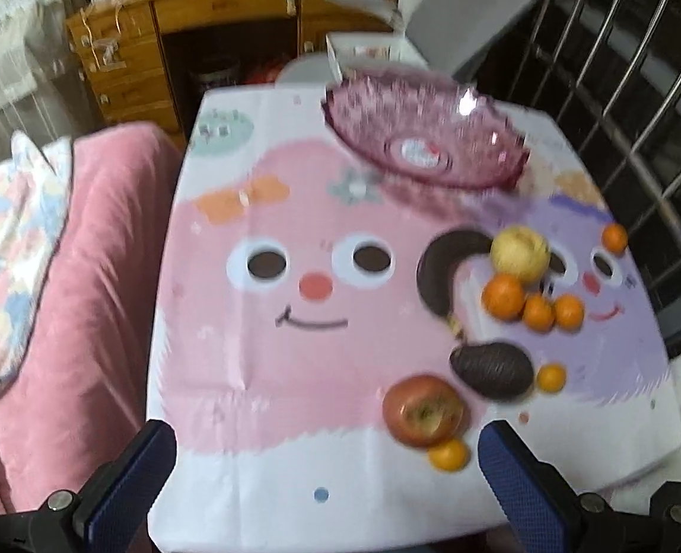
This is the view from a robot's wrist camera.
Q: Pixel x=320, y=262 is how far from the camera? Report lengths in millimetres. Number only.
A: 392
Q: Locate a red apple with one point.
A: x=424, y=410
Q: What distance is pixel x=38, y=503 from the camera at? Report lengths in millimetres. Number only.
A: 313
